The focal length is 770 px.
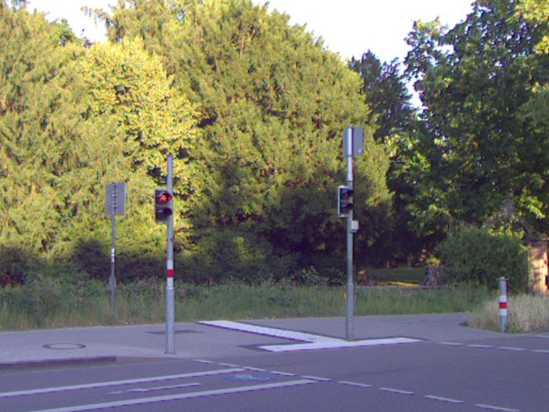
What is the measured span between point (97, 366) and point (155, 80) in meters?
29.5

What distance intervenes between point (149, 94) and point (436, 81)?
19996 mm

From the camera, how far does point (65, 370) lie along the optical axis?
429 inches

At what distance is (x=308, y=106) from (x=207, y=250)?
8675mm

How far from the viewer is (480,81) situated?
2105 inches

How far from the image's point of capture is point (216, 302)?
2097cm

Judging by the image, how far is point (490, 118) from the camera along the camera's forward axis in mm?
50889

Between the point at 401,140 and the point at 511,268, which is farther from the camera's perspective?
the point at 401,140

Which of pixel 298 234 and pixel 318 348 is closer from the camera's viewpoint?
pixel 318 348

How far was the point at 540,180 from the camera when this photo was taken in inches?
2045

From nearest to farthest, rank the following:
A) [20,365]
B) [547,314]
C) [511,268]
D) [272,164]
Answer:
[20,365]
[547,314]
[511,268]
[272,164]

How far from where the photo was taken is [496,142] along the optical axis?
49.4 metres

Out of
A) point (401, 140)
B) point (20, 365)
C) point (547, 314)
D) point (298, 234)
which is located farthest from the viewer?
point (401, 140)

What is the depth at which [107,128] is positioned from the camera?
33611mm

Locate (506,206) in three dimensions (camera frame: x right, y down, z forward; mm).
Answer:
(11579, 60, 42229)

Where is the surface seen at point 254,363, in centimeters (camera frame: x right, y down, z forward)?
(-32, 228, 1172)

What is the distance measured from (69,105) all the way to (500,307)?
935 inches

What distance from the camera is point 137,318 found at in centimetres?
1837

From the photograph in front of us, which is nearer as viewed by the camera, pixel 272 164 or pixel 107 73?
pixel 107 73

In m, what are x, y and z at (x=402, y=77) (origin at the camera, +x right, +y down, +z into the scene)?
(9.54, -9.47, 62.50)

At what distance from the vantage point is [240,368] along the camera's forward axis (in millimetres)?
11058

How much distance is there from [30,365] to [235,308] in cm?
1011

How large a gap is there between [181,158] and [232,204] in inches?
161
